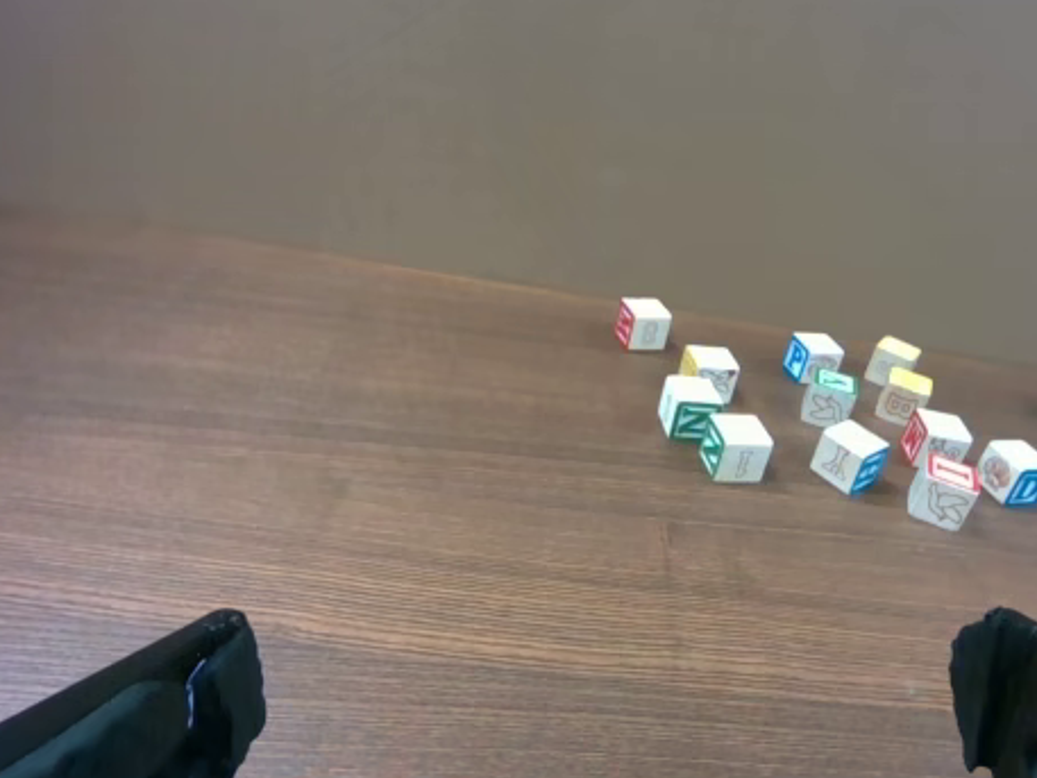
If this photo were rotated 90 degrees counterclockwise, would the pale block at column 738, row 445 be below or above the wooden cube at column 945, row 484?
Answer: below
Suppose a robot drags the wooden cube at column 945, row 484 a little to the left. Relative to the image, is that away from the centre or toward the centre?
Answer: toward the centre
For someone behind the camera facing the same way, is the blue-marked cube at column 813, row 352 on their left-hand side?
Answer: no
If a waterline drawn on the image rose steadily from its bottom edge, which of the blue-marked cube at column 813, row 352 or the wooden cube at column 945, row 484 would it reach first?
Answer: the wooden cube
